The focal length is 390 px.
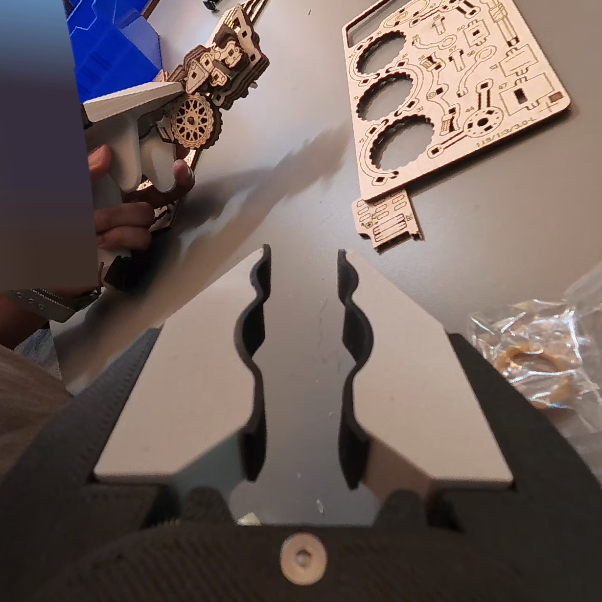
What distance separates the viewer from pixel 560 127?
0.149m

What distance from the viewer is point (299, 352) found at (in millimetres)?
189

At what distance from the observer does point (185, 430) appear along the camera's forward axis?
0.072m

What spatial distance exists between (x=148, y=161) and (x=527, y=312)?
0.271m

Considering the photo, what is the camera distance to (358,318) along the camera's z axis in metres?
0.101

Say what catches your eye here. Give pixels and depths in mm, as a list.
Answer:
- punched wooden sheet (454, 71): 190 mm

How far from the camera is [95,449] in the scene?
6.8 centimetres

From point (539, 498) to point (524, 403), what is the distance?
20 millimetres

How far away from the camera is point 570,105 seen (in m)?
0.149

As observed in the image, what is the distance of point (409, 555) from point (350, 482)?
93 mm

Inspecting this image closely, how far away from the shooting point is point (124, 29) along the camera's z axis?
1.601 ft

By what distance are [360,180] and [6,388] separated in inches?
10.12

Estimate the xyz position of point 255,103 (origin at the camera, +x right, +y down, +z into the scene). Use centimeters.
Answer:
(-3.8, -16.6, 32.2)

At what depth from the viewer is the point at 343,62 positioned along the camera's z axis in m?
0.262

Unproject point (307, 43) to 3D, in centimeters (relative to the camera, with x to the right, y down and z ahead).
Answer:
(0.5, -20.6, 30.5)
